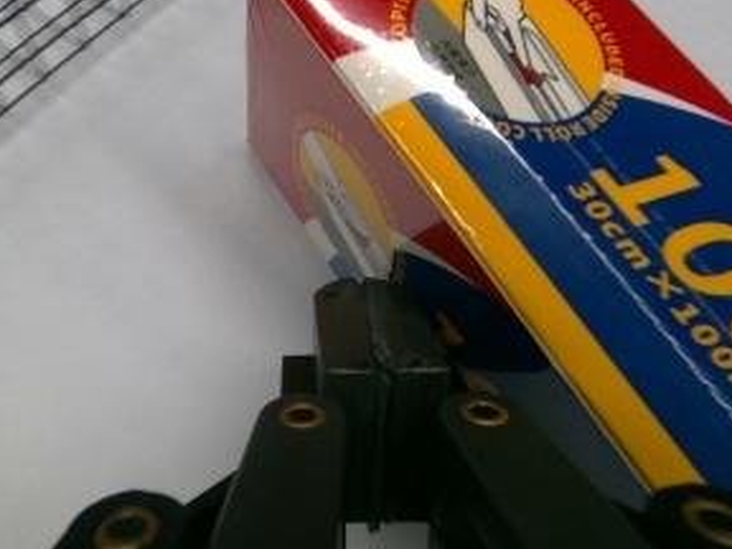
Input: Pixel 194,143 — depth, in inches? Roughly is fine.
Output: 5 inches
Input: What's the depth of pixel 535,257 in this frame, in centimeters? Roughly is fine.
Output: 7 centimeters
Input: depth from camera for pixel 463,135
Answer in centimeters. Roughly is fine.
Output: 7 centimeters
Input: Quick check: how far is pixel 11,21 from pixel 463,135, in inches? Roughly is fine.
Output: 5 inches
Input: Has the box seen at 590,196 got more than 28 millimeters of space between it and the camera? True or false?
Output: True
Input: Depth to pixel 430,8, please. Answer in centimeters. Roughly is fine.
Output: 7 centimeters
